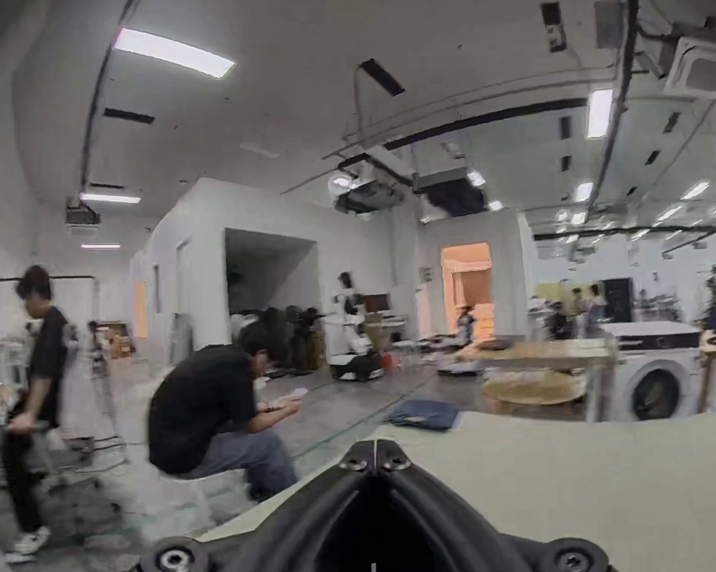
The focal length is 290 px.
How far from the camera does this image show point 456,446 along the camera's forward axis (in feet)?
2.719

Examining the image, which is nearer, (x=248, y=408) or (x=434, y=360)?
(x=248, y=408)

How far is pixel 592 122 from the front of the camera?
2708mm

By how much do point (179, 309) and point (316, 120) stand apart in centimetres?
484.0

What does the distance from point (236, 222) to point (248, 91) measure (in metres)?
2.929

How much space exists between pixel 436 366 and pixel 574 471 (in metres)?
4.030

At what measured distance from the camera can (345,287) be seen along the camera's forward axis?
409.0 centimetres

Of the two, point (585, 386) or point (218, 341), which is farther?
point (218, 341)

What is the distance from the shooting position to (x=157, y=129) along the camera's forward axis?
15.996ft

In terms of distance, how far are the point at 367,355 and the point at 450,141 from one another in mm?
5685

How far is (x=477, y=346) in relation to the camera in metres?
1.873

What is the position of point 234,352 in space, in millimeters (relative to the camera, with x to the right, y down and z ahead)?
(-521, 271, 1115)

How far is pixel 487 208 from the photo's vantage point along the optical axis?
20.340ft

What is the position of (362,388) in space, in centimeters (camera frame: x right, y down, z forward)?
(4.6, 131.3, 354.1)

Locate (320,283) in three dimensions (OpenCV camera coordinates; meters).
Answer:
(-0.694, -0.056, 5.254)

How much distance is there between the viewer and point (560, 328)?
2383mm

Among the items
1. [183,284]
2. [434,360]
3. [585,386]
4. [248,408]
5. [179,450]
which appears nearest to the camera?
[179,450]

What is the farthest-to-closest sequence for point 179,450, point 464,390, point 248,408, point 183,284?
point 183,284 → point 464,390 → point 248,408 → point 179,450

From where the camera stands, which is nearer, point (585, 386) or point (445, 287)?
point (585, 386)

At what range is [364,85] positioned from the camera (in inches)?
188.68

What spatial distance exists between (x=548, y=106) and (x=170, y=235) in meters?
6.410

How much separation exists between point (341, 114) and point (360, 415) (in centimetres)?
592.7

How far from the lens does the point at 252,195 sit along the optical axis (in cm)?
437.1
